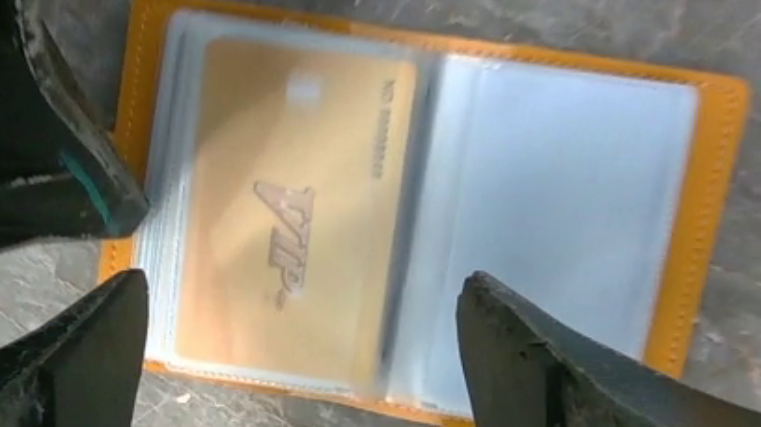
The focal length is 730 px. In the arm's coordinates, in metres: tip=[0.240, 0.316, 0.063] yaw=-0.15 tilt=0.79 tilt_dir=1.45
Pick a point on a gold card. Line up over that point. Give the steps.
Gold card: at (303, 129)
Spot straight below the gripper: (307, 248)
Offset right in the picture: about -0.001 m
Offset up in the picture: about 0.032 m
Picture right, in the arm's axes = (cos(yaw), sin(yaw)) = (cos(-0.15), sin(-0.15)) = (0.989, -0.149)
Picture up, in the arm's axes = (-sin(yaw), cos(yaw)) = (0.149, 0.989)
Move = offset right * picture right + offset up * picture up = -0.001 * (0.989, -0.149) + 0.032 * (0.149, 0.989) = (0.004, 0.032) m
New position = tip + move = (0.240, 0.316) + (0.004, 0.032) = (0.244, 0.348) m
Distance to move = sqrt(0.004^2 + 0.032^2) = 0.032 m
Already lined up (within 0.02 m)? 0.032 >= 0.02, so no
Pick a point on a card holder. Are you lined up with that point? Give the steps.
Card holder: at (336, 166)
Spot straight below the gripper: (307, 248)
Offset right in the picture: about 0.009 m
Offset up in the picture: about 0.023 m
Picture right, in the arm's axes = (cos(yaw), sin(yaw)) = (cos(-0.15), sin(-0.15)) = (0.989, -0.149)
Picture up, in the arm's axes = (-sin(yaw), cos(yaw)) = (0.149, 0.989)
Move = offset right * picture right + offset up * picture up = 0.009 * (0.989, -0.149) + 0.023 * (0.149, 0.989) = (0.012, 0.021) m
New position = tip + move = (0.240, 0.316) + (0.012, 0.021) = (0.252, 0.337) m
Distance to move = sqrt(0.012^2 + 0.021^2) = 0.024 m
Lined up (within 0.02 m)? 0.024 >= 0.02, so no
